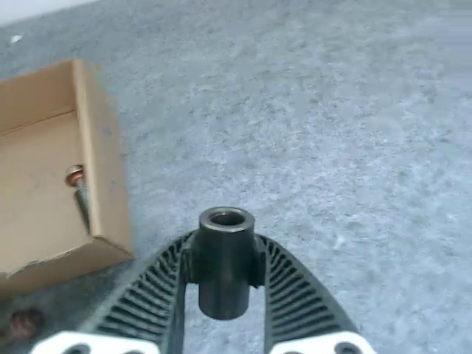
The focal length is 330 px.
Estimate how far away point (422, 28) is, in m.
0.294
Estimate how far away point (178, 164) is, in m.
0.263
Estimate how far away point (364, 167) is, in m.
0.241
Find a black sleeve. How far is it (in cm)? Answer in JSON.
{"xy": [223, 291], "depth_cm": 11.1}
